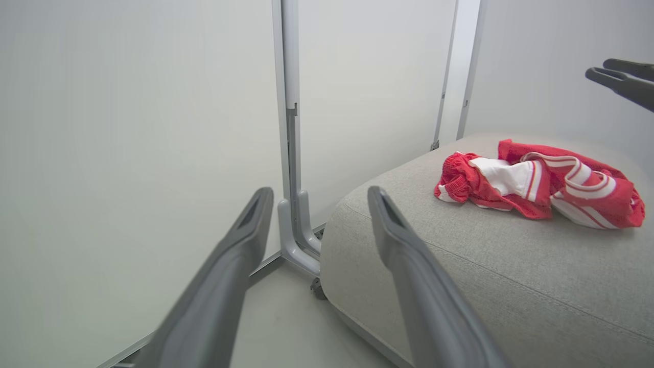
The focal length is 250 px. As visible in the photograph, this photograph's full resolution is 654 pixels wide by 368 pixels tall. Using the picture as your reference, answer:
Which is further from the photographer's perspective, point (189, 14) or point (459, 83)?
point (459, 83)

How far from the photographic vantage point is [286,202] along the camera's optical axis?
2.377 feet

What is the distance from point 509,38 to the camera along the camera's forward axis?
3.728 feet

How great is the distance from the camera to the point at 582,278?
28.0cm

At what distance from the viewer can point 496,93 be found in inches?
49.01

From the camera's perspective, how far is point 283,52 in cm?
60.6

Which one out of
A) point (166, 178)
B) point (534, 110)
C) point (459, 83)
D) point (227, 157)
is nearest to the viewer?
point (166, 178)

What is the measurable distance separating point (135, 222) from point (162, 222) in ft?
0.15

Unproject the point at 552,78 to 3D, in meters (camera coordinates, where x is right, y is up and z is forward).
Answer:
(0.974, 0.423, 1.048)

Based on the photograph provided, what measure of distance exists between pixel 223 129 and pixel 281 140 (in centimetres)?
16.3

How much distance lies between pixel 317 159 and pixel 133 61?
509 millimetres

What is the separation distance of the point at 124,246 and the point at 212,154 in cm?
23.1

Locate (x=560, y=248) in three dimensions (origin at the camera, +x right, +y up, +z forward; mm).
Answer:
(309, -96, 319)

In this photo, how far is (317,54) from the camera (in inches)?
26.75

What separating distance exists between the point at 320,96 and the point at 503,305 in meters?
0.63

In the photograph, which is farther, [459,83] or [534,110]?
[459,83]

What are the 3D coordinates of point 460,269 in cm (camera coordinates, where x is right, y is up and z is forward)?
(18.3, -12.9, 34.0)

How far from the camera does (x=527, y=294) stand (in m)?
0.29

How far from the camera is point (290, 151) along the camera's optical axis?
27.57 inches

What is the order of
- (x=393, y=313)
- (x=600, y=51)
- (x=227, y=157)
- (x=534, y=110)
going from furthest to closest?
(x=534, y=110) > (x=600, y=51) > (x=227, y=157) > (x=393, y=313)

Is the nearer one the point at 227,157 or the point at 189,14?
the point at 189,14

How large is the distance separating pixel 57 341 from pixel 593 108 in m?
1.73

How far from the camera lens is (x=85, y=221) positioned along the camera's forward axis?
1.271 feet
